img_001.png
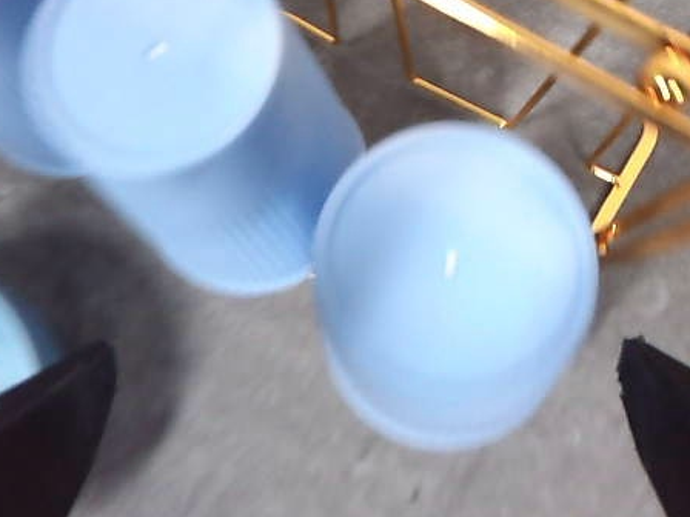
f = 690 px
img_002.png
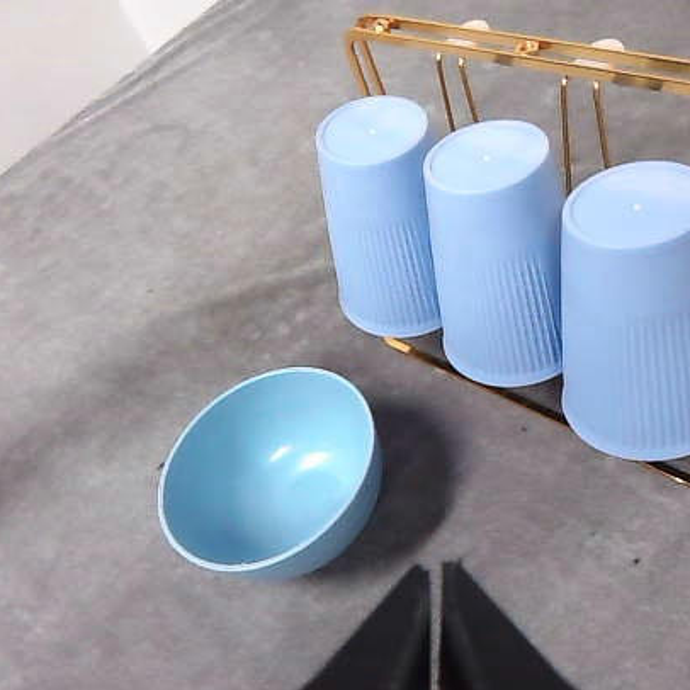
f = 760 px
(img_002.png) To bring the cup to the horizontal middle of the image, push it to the left.
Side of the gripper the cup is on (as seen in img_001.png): right
